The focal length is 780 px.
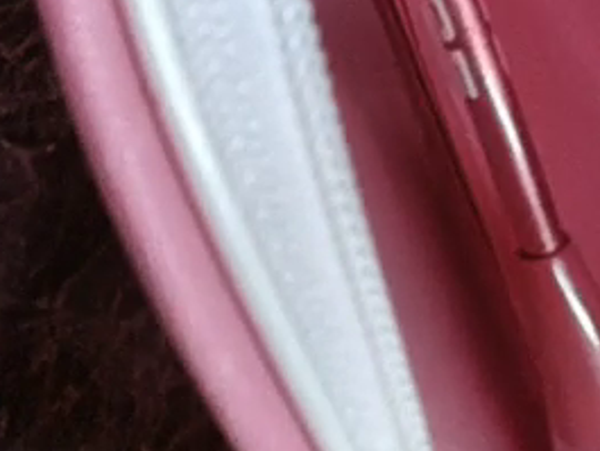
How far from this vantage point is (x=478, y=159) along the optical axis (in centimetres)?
9.6

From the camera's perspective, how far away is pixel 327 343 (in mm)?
63

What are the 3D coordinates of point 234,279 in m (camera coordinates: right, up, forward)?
(-0.005, -0.004, 0.062)

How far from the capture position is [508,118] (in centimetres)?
9.2

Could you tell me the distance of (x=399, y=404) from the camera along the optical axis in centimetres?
6.7

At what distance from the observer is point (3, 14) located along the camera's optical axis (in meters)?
0.11

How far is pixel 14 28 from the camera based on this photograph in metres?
0.11

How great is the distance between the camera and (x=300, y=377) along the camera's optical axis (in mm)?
63

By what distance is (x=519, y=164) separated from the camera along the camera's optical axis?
9.4cm

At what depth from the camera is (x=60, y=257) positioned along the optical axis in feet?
0.38

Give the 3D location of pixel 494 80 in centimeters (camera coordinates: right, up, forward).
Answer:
(2.4, 1.8, 9.1)

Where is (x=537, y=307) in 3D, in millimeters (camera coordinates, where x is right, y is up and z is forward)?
(33, -12, 104)
